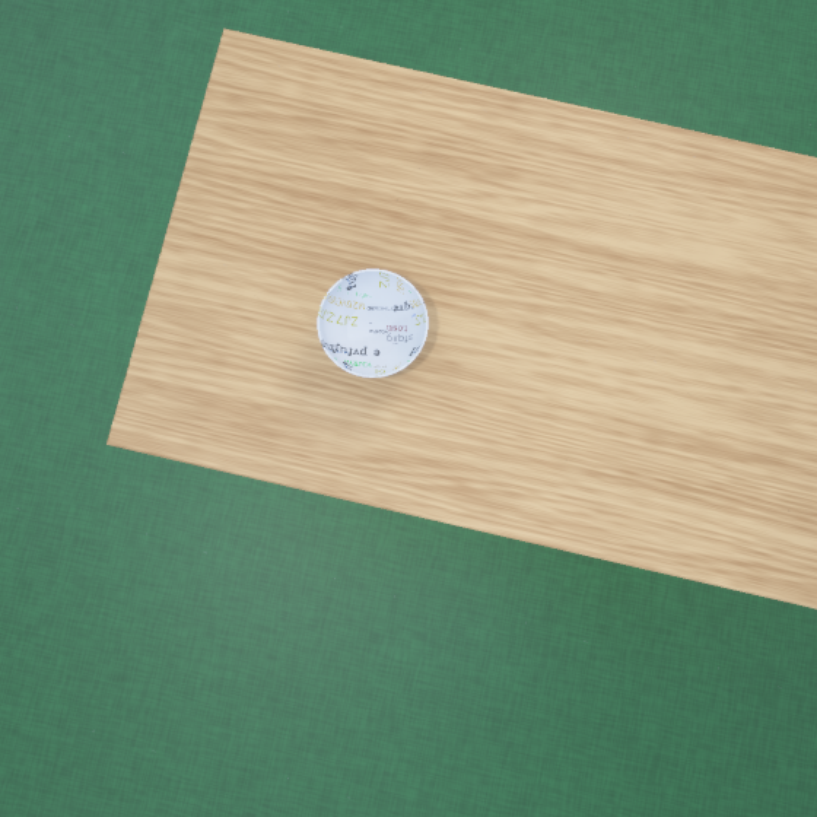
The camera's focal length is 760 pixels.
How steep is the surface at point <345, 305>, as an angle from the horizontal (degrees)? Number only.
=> 42
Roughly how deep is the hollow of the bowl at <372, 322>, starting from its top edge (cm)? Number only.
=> 3.8
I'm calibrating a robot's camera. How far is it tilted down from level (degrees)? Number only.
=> 83
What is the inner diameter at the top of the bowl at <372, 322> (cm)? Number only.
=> 12.0
